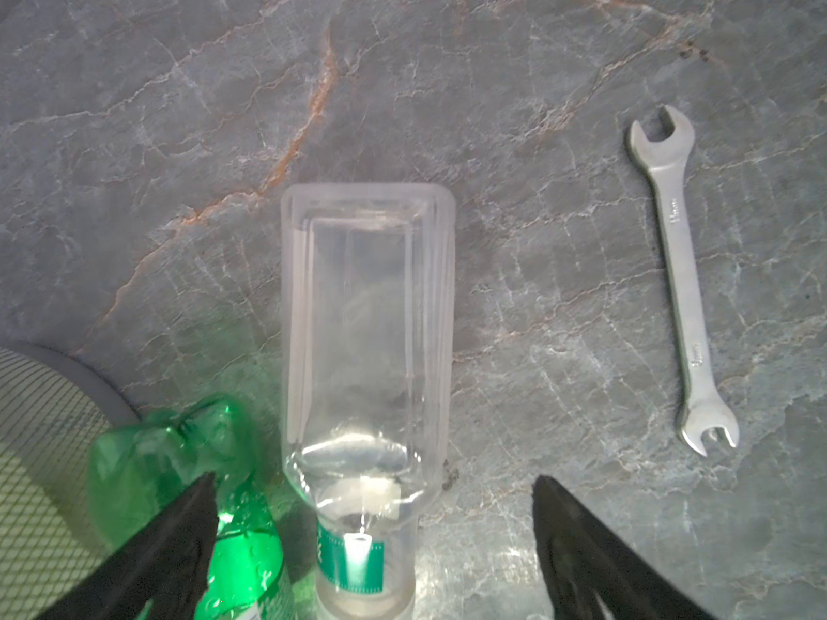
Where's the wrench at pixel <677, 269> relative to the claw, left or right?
Right
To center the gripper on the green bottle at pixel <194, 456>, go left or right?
Left
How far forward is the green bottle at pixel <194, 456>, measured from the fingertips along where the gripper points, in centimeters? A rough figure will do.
Approx. 3 centimeters
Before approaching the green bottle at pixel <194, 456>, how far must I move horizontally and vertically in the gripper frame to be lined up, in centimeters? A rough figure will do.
Left: 7 centimeters / down: 2 centimeters
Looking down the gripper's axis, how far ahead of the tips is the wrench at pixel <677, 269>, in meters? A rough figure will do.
Approx. 0.07 meters
